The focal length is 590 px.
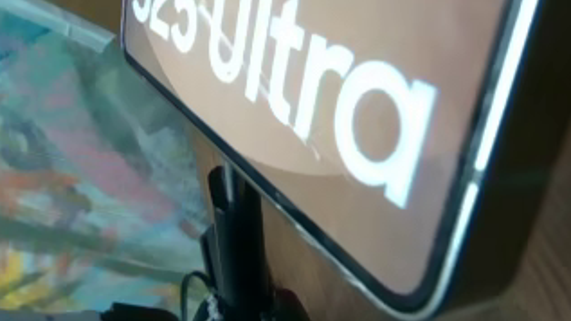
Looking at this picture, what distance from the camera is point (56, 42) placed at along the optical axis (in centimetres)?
83.0

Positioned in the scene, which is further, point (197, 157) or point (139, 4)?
point (197, 157)

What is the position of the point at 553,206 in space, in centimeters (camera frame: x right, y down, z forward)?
(16.2, 2.7, 37.1)

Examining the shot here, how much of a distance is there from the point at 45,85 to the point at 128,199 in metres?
0.29

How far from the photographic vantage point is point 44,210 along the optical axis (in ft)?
3.44

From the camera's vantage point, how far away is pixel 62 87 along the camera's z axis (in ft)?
2.90

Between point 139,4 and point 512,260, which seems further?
point 139,4

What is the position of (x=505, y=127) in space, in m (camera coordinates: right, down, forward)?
(0.014, -0.002, 0.039)

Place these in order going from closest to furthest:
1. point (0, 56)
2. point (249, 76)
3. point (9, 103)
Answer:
point (249, 76) < point (0, 56) < point (9, 103)

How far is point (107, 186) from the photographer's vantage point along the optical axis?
1047mm

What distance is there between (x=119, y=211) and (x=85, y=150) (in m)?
0.17

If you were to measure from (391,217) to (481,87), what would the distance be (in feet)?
0.04

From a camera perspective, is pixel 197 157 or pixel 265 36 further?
pixel 197 157

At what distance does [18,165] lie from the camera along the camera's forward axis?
3.171ft

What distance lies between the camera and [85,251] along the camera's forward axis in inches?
45.14

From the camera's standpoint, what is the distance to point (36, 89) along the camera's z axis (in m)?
0.88

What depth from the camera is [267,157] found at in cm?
6.0

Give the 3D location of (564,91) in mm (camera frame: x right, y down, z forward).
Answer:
(18, -5, 39)

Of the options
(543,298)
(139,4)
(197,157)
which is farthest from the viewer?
(197,157)

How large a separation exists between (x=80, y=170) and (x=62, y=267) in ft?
0.89

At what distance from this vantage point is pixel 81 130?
94.9 centimetres

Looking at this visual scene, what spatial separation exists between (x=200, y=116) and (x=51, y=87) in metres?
0.89

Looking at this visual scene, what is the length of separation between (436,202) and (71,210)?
1.11 meters
